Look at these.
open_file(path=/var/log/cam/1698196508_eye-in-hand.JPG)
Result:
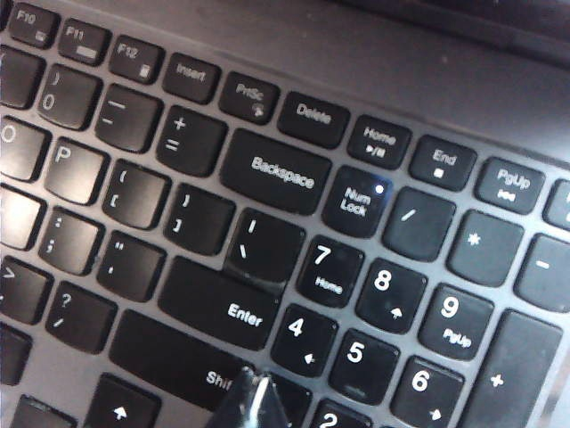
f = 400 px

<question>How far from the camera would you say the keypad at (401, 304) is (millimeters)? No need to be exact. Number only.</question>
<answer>98</answer>
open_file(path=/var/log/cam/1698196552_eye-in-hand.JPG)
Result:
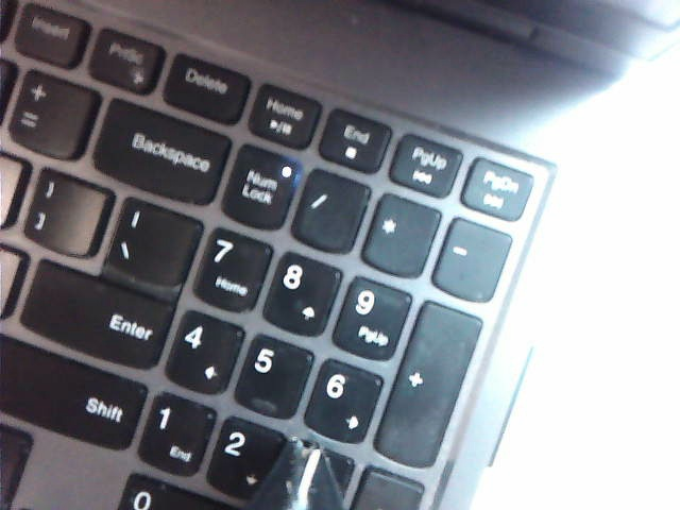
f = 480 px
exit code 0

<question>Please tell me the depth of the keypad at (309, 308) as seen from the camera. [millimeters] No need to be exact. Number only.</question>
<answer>103</answer>
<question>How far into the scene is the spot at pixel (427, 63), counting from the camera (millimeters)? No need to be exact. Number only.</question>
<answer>101</answer>
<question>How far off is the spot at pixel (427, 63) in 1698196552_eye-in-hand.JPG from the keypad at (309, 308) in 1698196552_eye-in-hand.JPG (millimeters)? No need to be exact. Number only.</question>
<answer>57</answer>
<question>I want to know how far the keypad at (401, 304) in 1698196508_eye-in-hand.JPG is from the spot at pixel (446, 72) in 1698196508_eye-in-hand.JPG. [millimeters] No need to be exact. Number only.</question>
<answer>57</answer>
